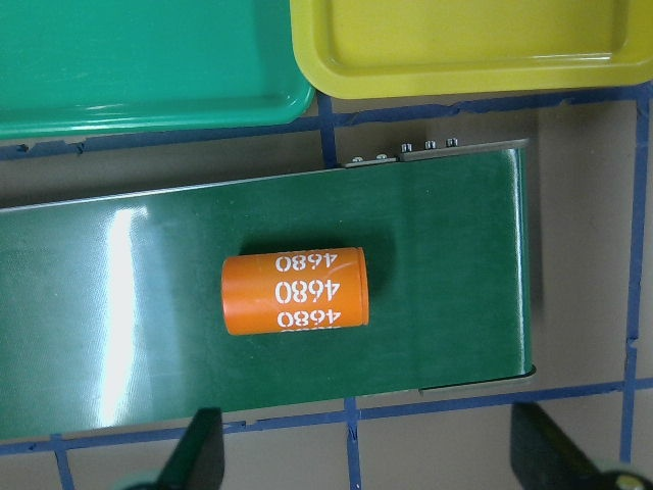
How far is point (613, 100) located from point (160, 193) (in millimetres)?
326

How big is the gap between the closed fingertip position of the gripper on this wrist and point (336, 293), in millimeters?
106

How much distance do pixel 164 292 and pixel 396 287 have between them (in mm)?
145

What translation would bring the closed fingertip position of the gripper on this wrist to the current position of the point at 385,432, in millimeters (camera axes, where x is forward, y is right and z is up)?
(241, 36, -101)

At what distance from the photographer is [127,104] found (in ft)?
1.096

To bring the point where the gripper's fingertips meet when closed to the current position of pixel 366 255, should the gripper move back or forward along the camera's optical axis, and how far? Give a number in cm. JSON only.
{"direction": "forward", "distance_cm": 13.5}

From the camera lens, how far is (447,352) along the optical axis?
1.013 ft

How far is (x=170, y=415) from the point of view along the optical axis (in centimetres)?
31.2

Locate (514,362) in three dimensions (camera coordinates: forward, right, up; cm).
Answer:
(31.1, 12.2, -7.7)

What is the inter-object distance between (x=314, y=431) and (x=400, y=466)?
82 millimetres

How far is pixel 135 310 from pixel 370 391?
0.160m

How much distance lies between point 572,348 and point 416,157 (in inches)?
9.03

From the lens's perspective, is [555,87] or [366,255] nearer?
[366,255]

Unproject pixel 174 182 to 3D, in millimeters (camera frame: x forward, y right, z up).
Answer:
(349, -113, 46)

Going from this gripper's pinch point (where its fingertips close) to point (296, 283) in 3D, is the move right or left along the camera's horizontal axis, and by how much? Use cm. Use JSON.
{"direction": "left", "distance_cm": 3.0}

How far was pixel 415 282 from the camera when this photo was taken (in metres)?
0.299

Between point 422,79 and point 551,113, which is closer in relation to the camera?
point 422,79

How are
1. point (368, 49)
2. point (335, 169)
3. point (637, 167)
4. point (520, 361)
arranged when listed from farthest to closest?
point (637, 167) → point (368, 49) → point (520, 361) → point (335, 169)

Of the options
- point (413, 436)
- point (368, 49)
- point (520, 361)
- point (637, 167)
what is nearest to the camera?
point (520, 361)

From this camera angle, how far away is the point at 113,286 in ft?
0.966

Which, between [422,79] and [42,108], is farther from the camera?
[42,108]

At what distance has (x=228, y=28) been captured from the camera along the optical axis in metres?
0.326

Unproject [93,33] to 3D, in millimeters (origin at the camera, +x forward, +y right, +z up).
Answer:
(324, -161, 145)

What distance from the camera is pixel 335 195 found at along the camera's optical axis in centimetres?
28.7

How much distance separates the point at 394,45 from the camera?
0.332 m

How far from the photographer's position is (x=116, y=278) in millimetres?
294

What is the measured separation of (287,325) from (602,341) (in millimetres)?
280
